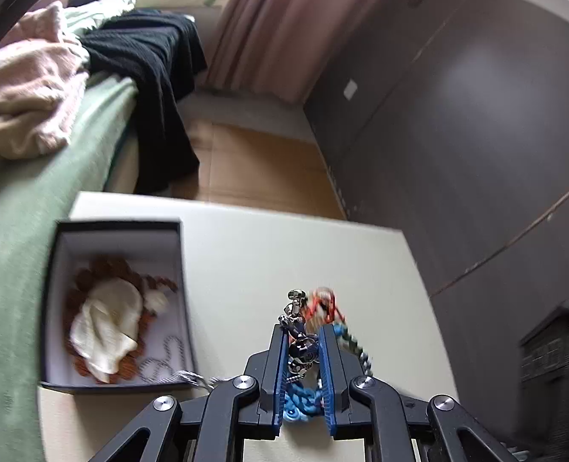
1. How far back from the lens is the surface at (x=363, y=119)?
1.019 m.
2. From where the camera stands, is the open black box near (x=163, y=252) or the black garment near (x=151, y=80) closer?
The open black box.
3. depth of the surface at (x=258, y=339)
0.206 m.
